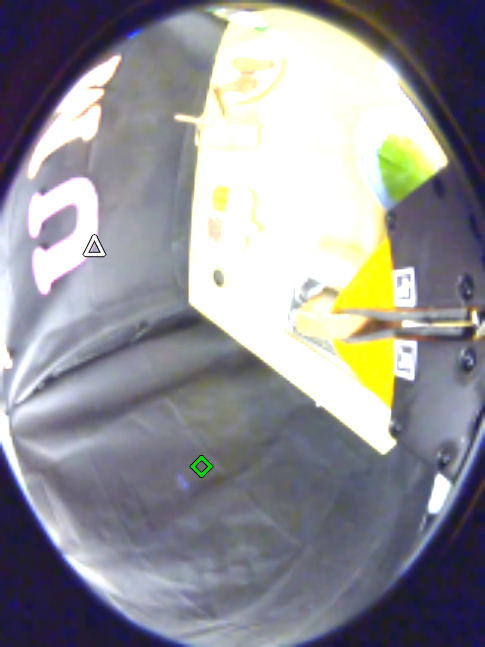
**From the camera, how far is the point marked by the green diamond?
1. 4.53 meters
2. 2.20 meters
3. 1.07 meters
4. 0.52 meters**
4

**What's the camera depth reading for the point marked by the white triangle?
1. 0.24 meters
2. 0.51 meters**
2

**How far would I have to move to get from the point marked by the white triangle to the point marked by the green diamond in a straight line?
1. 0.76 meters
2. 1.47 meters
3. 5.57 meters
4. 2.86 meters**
1

